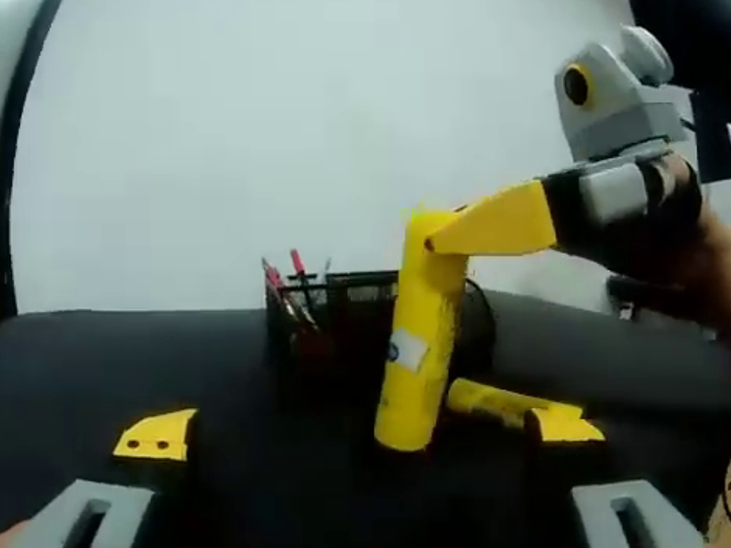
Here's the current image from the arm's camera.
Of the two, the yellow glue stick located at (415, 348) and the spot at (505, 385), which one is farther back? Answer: It would be the spot at (505, 385).
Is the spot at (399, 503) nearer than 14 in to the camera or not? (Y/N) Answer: Y
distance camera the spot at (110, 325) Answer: Depth: 447 mm.
